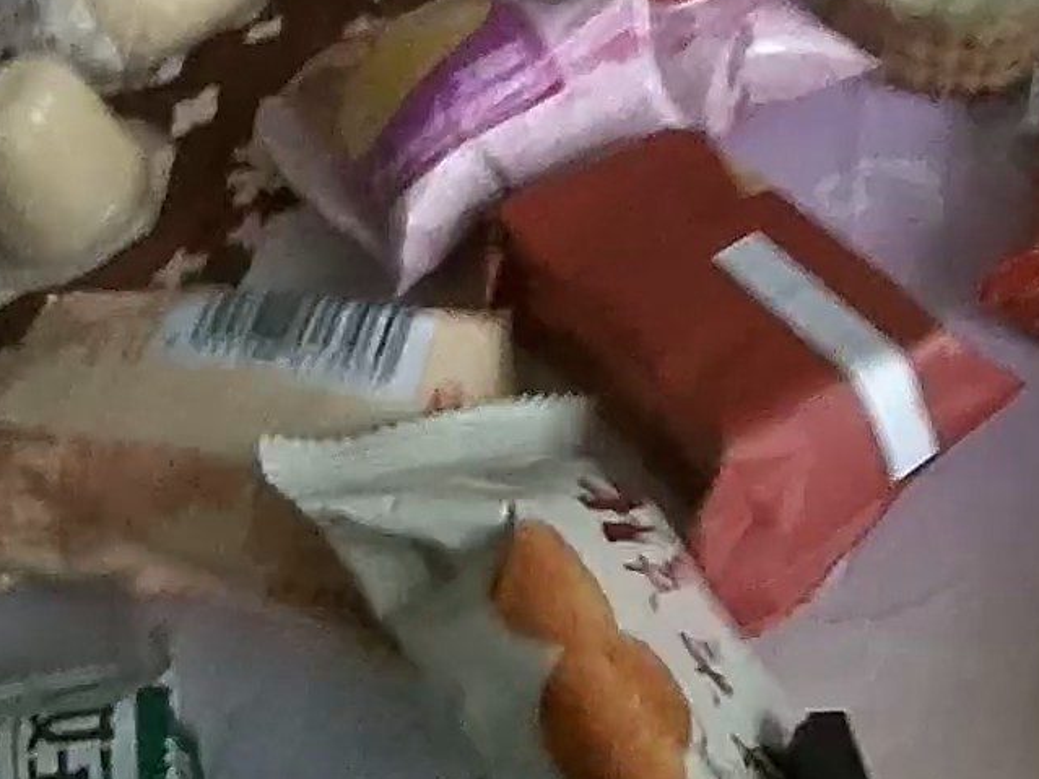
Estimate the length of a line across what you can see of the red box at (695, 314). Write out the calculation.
Actual size ≈ 7.5 cm
Endpoints: (555, 172), (887, 509)
Size in pixels = √((887 - 555)² + (509 - 172)²) = 473 px
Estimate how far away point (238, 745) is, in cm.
13.6
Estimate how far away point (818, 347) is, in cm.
13.9
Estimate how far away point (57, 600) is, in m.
0.145
